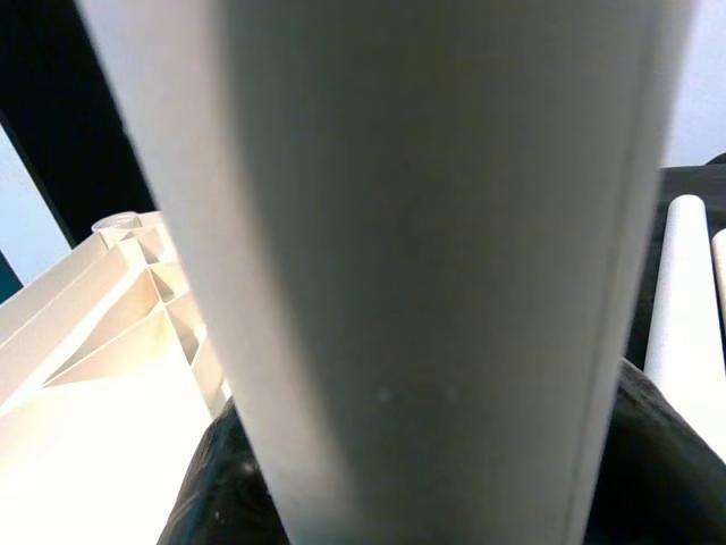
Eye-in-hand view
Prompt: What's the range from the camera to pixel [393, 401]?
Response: 5.0 cm.

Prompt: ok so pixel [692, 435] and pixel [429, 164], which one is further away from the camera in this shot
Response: Pixel [692, 435].

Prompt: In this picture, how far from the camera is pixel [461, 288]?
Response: 4.4 cm.

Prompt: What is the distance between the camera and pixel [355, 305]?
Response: 4.5 cm.

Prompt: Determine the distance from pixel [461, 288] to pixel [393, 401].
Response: 1.5 cm.

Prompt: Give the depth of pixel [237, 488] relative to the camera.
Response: 6.2 cm.

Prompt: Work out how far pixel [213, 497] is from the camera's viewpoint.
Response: 6.1 cm.

